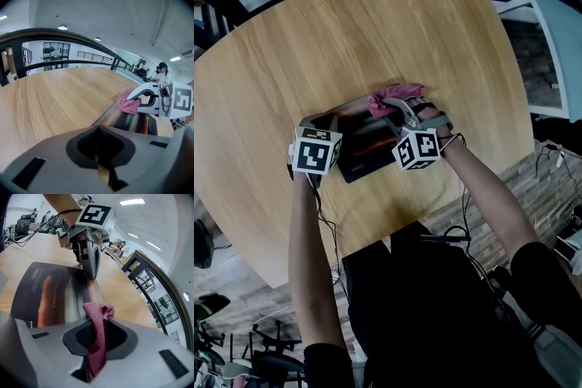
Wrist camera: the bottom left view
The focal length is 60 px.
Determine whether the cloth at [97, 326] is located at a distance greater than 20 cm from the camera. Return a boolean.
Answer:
False
